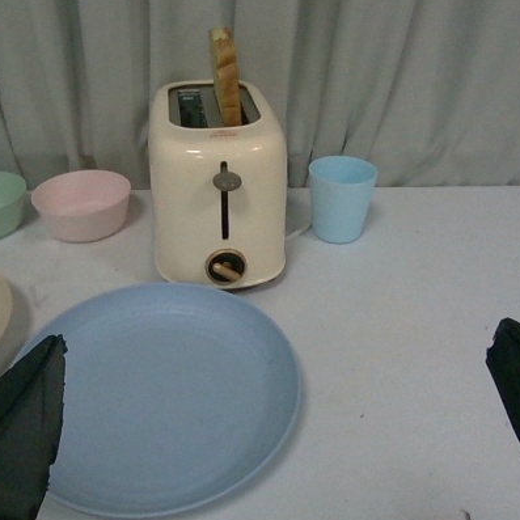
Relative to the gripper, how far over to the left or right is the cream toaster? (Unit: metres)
Left 0.006 metres.

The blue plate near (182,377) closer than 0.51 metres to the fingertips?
Yes.

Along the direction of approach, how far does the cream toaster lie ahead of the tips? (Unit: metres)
About 0.336 metres.

